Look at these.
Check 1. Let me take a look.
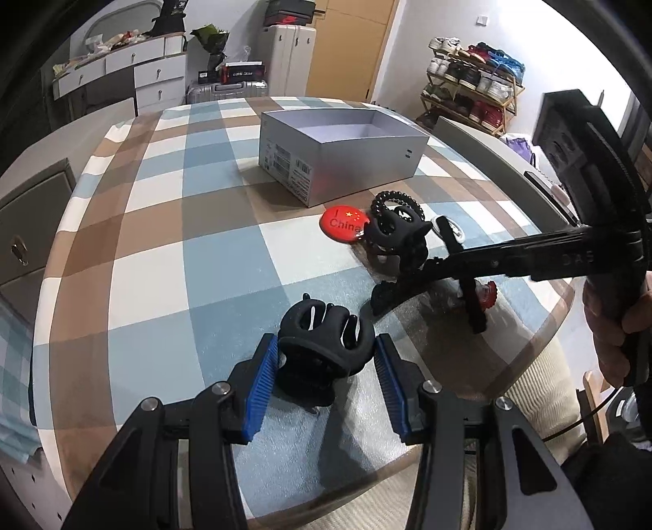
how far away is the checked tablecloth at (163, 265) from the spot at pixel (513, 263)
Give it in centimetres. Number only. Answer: 23.0
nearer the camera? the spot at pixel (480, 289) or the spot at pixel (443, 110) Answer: spot at pixel (480, 289)
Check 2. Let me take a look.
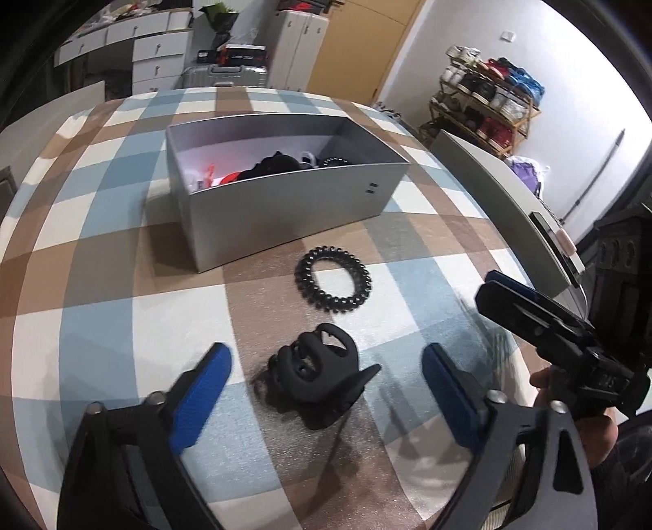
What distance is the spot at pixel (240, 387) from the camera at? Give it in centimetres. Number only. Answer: 12.0
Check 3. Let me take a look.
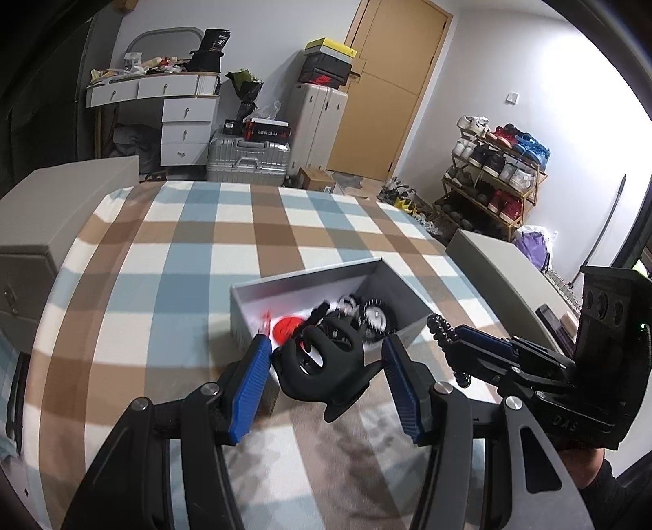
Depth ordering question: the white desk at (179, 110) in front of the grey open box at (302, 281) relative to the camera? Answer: no
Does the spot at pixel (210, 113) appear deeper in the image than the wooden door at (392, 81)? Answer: no
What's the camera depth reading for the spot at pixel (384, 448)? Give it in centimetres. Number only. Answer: 18.4
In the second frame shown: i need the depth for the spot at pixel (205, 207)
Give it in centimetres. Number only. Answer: 11.2
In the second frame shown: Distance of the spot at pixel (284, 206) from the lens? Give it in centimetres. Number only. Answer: 15.0
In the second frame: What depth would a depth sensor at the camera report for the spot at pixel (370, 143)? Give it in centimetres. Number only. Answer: 21.7
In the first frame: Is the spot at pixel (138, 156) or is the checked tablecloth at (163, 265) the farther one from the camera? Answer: spot at pixel (138, 156)
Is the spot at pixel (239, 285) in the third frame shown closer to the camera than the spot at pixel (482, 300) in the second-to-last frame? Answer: no
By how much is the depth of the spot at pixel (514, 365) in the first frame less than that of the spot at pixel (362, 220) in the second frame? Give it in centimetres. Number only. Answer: 7.8
